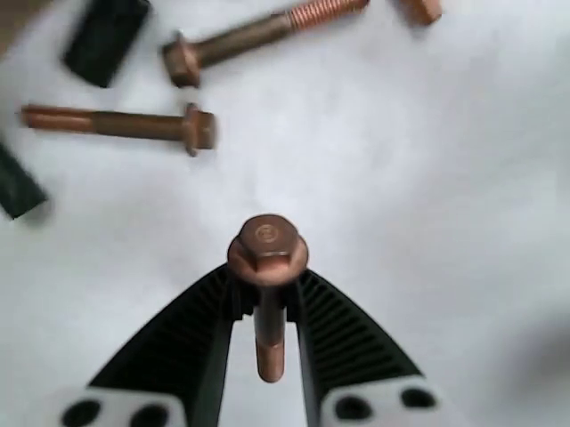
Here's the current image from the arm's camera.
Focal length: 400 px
### Relative to the camera, is the surface at (x=248, y=120) farther off than the surface at (x=435, y=284)?
nope

### If you measured straight from the surface at (x=435, y=284) to the white table seen at (x=427, y=178) with a ruler, what would you get? Use inches.
2.2 inches

### How far off is the white table seen at (x=427, y=178) from whoever took this picture? Use inches.
6.8 inches

### Could you estimate how far the surface at (x=428, y=111) is from the camera? Use inches.
6.3 inches

### I'd like the distance from the camera to the surface at (x=561, y=67). Use inches.
6.0 inches

### From the camera, how far is the surface at (x=64, y=76)? Use inches.
6.1 inches

